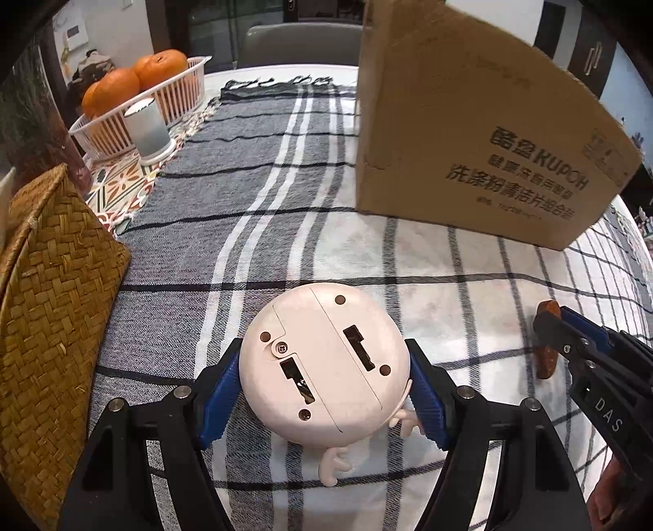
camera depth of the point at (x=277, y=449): 104 millimetres
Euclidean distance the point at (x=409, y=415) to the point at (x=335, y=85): 444 millimetres
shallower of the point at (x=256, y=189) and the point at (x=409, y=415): The point at (x=409, y=415)
